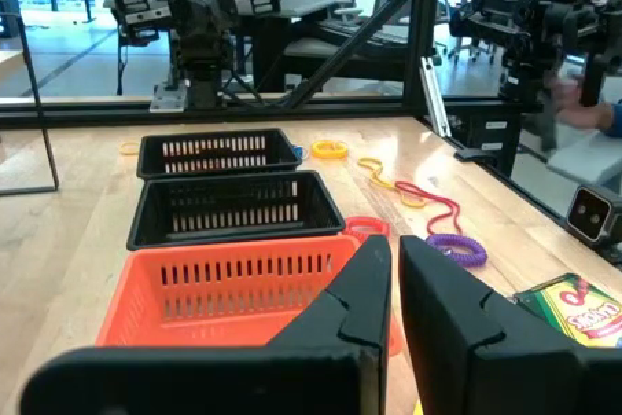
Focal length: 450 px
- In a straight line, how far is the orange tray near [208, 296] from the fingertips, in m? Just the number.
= 0.234
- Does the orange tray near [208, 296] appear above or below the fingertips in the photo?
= below
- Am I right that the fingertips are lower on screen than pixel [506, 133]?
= yes
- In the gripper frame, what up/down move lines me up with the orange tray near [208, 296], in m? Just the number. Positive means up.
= -0.129
